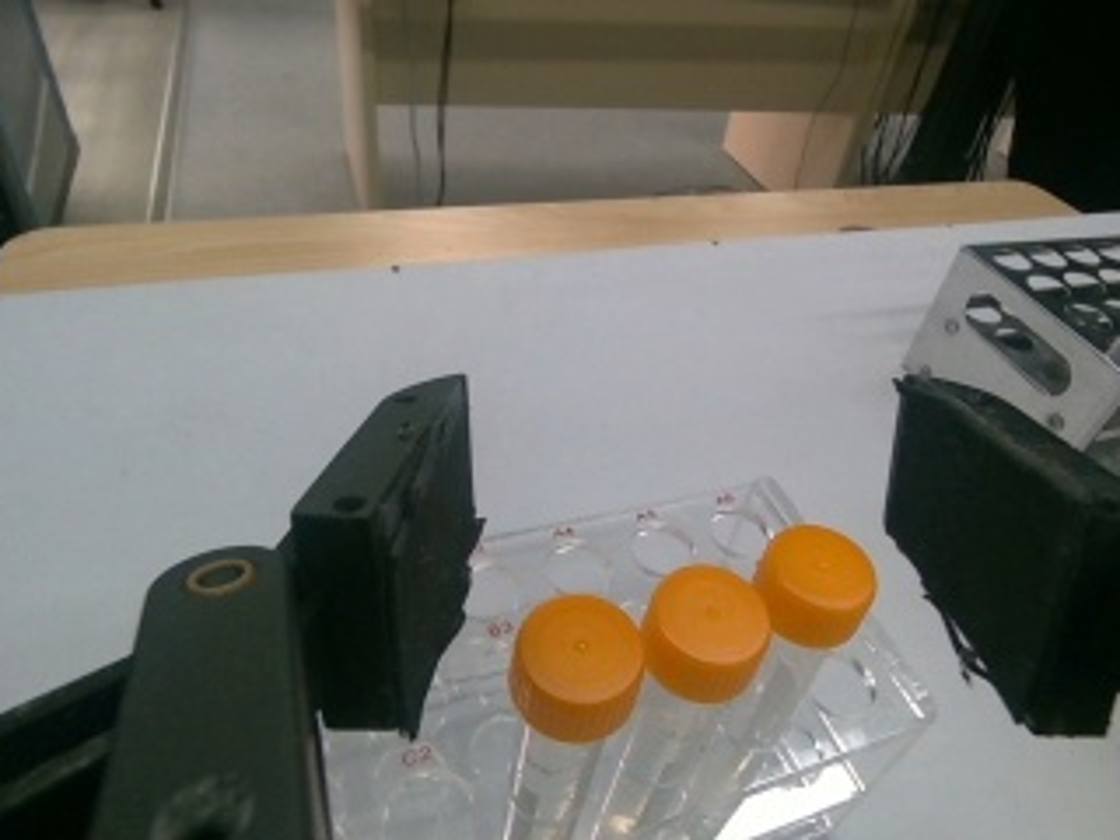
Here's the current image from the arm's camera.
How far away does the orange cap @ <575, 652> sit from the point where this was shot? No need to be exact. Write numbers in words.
one hundred seventeen millimetres
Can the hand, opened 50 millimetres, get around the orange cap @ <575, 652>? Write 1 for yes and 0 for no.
1
